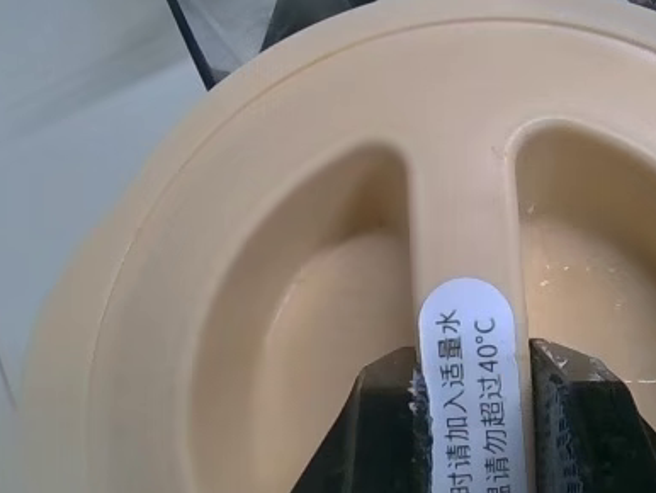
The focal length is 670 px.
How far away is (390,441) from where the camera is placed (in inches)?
2.77

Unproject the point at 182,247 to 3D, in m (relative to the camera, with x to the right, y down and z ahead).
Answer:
(-0.023, 0.000, 0.112)

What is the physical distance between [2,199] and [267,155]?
275 millimetres

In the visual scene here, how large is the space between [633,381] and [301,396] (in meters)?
0.056

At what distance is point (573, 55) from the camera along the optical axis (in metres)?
0.111

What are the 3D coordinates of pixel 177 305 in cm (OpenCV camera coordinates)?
(-2.3, 0.9, 10.9)

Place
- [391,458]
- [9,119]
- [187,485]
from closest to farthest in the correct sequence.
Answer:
[391,458] < [187,485] < [9,119]

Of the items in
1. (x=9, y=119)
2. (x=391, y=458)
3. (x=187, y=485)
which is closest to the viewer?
(x=391, y=458)

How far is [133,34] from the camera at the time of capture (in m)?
0.351

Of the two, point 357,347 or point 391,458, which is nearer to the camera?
point 391,458

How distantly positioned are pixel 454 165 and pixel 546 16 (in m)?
0.034

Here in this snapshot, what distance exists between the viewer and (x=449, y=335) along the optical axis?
9.1 centimetres

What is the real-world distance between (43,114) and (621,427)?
0.341 meters

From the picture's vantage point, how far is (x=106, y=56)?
13.84 inches

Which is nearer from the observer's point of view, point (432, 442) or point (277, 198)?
point (432, 442)

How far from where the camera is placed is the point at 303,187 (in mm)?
112

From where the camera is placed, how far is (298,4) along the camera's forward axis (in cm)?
14.0

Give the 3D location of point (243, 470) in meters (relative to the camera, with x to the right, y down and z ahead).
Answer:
(-0.014, 0.037, 0.109)

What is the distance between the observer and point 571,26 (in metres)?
0.113

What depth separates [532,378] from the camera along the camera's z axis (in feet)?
0.289

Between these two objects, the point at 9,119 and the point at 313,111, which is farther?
the point at 9,119

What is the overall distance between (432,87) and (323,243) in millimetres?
33
